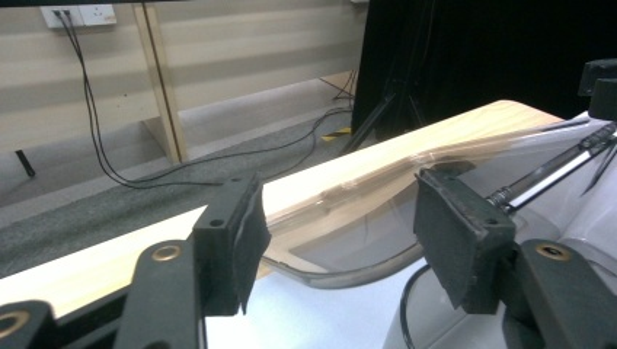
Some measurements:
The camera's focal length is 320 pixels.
Question: how much farther is the point at (431, 58) compared to the point at (371, 197)
(Unit: inches) Format: JSON
Answer: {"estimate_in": 38.9}

Question: What distance separates the point at (514, 314) from the point at (558, 230)? (Unit: inches) Format: JSON
Answer: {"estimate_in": 8.4}

Question: What's the camera's distance to the point at (486, 76)? (Unit: inches) Format: JSON
Answer: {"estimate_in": 47.9}

Question: The point at (42, 172) or the point at (451, 208): which one is nearer the camera? Format: JSON
Answer: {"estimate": "point at (451, 208)"}

